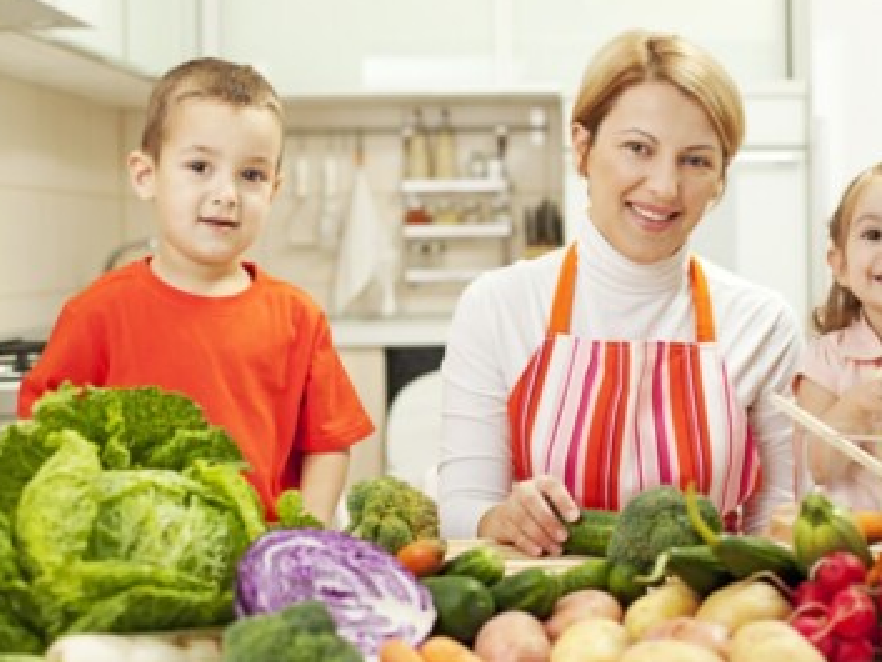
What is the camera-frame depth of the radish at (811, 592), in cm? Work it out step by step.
Opposite edges: (793, 597), (834, 592)
True size across the line of sight: about 3.0 cm
Size in the image = sqrt((834 - 793)^2 + (597 - 592)^2) = 41 px
Focal length: about 1310 px
Distance from the camera = focal length * true size / size in the image = 1310 * 3.0 / 41 = 95.9 cm
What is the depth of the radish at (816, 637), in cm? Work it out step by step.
Opposite edges: (791, 619), (830, 657)
True size across the line of sight: about 3.8 cm
Size in the image = sqrt((830 - 791)^2 + (657 - 619)^2) = 54 px
Distance from the camera = focal length * true size / size in the image = 1310 * 3.8 / 54 = 92.2 cm
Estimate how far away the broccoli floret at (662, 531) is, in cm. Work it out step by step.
Opposite edges: (606, 555), (711, 501)
True size across the line of sight: about 9.8 cm
Size in the image = sqrt((711 - 606)^2 + (555 - 501)^2) = 118 px
Distance from the camera = focal length * true size / size in the image = 1310 * 9.8 / 118 = 108.8 cm
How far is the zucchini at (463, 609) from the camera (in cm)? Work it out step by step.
Opposite edges: (422, 579), (470, 644)
True size across the line of sight: about 6.1 cm
Size in the image = sqrt((470 - 422)^2 + (644 - 579)^2) = 81 px
Distance from the camera = focal length * true size / size in the image = 1310 * 6.1 / 81 = 98.7 cm
